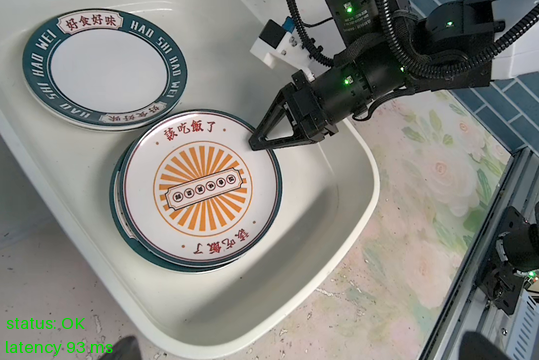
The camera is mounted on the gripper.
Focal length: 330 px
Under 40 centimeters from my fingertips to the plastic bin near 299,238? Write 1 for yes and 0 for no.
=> 1
